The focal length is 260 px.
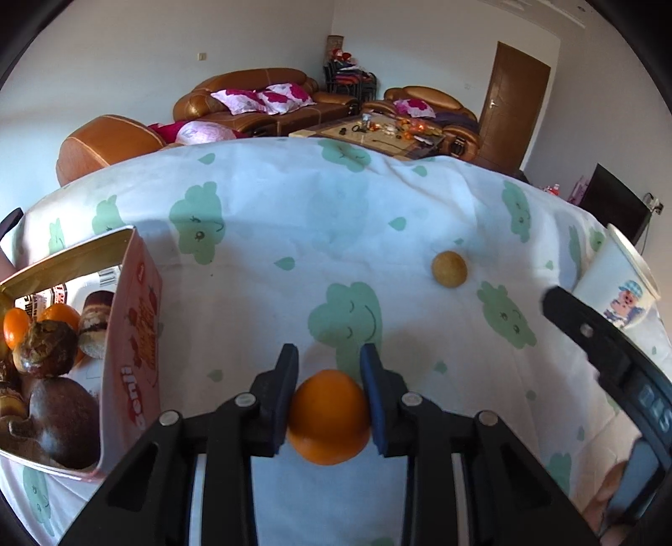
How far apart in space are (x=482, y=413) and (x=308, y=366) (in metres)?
0.09

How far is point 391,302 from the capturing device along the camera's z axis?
168 mm

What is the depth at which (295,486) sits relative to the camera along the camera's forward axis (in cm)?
9.1

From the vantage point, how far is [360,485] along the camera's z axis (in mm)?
93

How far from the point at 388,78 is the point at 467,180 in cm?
425.8

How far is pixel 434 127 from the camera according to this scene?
7.851 feet

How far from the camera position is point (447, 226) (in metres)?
0.19

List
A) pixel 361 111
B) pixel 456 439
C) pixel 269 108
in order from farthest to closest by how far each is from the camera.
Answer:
pixel 361 111 → pixel 269 108 → pixel 456 439

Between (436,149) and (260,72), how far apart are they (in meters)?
2.11

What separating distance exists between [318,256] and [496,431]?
15.7 centimetres

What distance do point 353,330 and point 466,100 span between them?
14.231ft

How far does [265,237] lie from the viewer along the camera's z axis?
0.594 ft

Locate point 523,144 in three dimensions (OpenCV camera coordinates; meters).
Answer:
(3.093, -2.261, 2.701)

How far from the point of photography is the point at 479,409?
119 mm

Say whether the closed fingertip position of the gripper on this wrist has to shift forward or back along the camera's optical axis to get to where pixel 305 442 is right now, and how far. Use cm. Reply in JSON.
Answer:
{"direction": "back", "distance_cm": 4.6}

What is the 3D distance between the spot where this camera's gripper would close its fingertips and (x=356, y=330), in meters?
0.03

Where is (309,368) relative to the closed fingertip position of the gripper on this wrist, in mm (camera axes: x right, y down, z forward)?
(-10, 9, 2)

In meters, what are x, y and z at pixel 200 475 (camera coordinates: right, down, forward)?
(-0.061, 0.090, 0.087)

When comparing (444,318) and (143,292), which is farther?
(444,318)

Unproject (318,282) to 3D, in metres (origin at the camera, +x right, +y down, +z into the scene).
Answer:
(-0.007, -0.003, 0.173)

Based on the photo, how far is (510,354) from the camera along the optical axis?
143 millimetres

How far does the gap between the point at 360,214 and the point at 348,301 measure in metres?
0.07

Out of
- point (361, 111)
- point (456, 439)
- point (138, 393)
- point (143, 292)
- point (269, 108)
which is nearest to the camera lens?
point (456, 439)

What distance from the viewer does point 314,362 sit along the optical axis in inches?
5.33

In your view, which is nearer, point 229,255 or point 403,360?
point 403,360

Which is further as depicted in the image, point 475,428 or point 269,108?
point 269,108

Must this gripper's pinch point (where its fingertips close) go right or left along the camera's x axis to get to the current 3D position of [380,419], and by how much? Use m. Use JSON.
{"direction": "right", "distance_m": 0.018}
